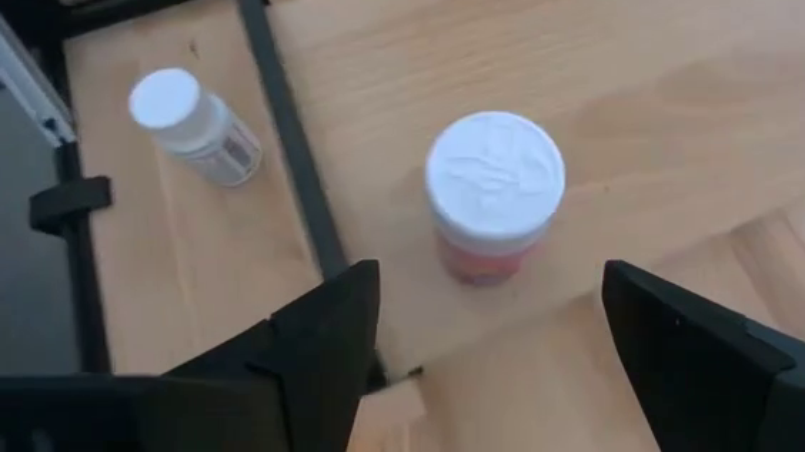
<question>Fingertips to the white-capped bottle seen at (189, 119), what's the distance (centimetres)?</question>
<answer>About 26.0 cm.</answer>
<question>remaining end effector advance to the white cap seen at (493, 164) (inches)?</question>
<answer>About 1.1 in.</answer>
